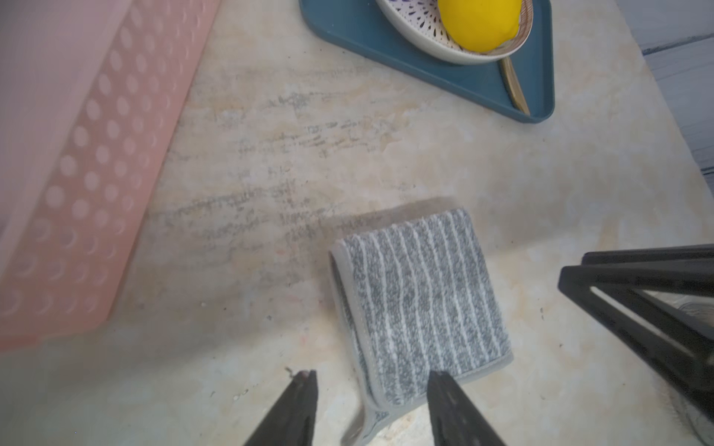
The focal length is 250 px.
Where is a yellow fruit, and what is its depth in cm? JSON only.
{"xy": [479, 22], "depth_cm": 24.3}
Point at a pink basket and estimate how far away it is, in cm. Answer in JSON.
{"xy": [87, 129], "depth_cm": 12.0}
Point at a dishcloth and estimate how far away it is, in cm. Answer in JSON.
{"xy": [417, 307], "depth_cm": 18.2}
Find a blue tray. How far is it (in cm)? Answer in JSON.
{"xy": [350, 23], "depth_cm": 25.4}
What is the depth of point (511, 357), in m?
0.201
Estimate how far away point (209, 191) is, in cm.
18.8
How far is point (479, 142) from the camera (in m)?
0.270
